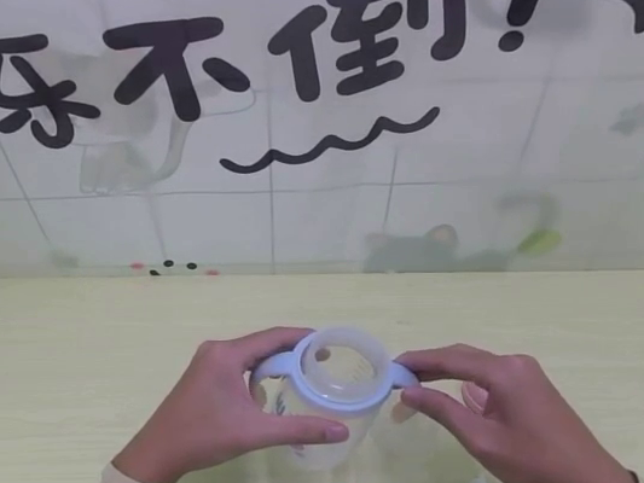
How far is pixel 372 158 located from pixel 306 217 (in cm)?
10.0

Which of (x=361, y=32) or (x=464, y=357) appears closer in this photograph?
(x=464, y=357)

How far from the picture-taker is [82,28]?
0.426 meters

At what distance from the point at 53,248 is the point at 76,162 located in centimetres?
14.8

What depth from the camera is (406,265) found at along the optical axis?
26.55 inches

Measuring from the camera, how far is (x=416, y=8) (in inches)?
17.89

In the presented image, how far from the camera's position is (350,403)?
362 millimetres

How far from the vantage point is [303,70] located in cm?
47.0

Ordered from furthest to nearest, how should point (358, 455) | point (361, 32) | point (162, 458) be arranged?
point (358, 455)
point (361, 32)
point (162, 458)

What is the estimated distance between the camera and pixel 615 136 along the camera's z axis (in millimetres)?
555

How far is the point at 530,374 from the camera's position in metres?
0.346

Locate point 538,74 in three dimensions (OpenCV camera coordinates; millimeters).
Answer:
(182, -156, 508)

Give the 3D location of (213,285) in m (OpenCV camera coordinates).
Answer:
(-0.123, 0.056, 0.648)

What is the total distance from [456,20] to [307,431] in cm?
35.9

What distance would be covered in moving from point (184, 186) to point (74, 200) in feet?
0.370

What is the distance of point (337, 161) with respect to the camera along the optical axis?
1.816 feet

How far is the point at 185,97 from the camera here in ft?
1.571

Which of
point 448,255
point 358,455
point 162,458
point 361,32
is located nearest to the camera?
point 162,458

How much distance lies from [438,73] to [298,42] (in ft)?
0.413

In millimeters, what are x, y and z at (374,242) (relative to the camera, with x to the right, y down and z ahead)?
(57, 1, 643)

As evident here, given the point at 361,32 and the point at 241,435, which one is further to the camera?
the point at 361,32

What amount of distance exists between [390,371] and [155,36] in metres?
0.323

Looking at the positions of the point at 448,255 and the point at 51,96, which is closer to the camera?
the point at 51,96
